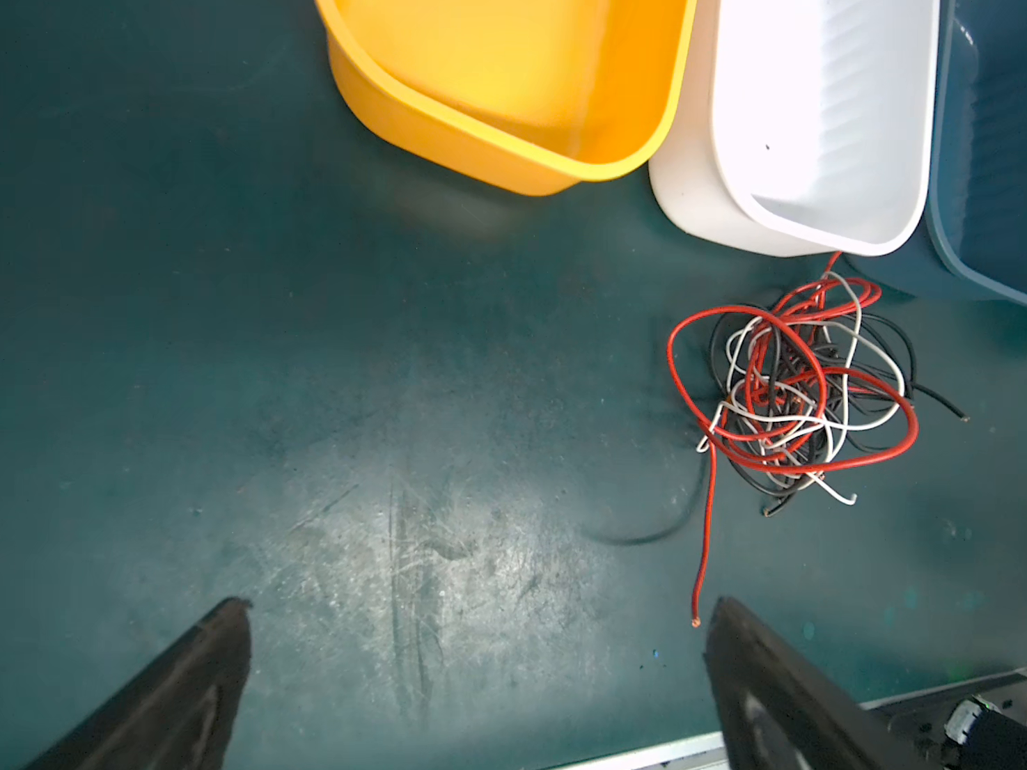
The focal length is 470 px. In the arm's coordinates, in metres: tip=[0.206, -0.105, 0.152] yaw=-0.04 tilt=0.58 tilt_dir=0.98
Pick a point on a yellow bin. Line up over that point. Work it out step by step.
Yellow bin: at (508, 67)
Going straight down, the gripper lands at: (373, 480)
Offset right in the picture: about 0.073 m
Offset up in the picture: about 0.206 m
Picture right, in the arm's axes = (cos(yaw), sin(yaw)) = (cos(-0.04), sin(-0.04)) = (0.999, -0.040)
Picture up, in the arm's axes = (-sin(yaw), cos(yaw)) = (0.040, 0.999)
Move = offset right * picture right + offset up * picture up = 0.073 * (0.999, -0.040) + 0.206 * (0.040, 0.999) = (0.081, 0.203) m
Target = tip + move = (0.206, -0.105) + (0.081, 0.203) = (0.287, 0.098) m
Distance to move = sqrt(0.081^2 + 0.203^2) = 0.219 m
Lined up before moving (within 0.02 m)? 0.219 >= 0.02, so no
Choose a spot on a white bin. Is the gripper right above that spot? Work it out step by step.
White bin: at (792, 160)
Going straight down, the gripper lands at: (373, 480)
Offset right in the picture: about 0.287 m
Offset up in the picture: about 0.188 m
Picture right, in the arm's axes = (cos(yaw), sin(yaw)) = (cos(-0.04), sin(-0.04)) = (0.999, -0.040)
Picture up, in the arm's axes = (-sin(yaw), cos(yaw)) = (0.040, 0.999)
Move = offset right * picture right + offset up * picture up = 0.287 * (0.999, -0.040) + 0.188 * (0.040, 0.999) = (0.294, 0.176) m
Target = tip + move = (0.206, -0.105) + (0.294, 0.176) = (0.500, 0.071) m
Distance to move = sqrt(0.294^2 + 0.176^2) = 0.343 m
Lined up (within 0.02 m)? 0.343 >= 0.02, so no
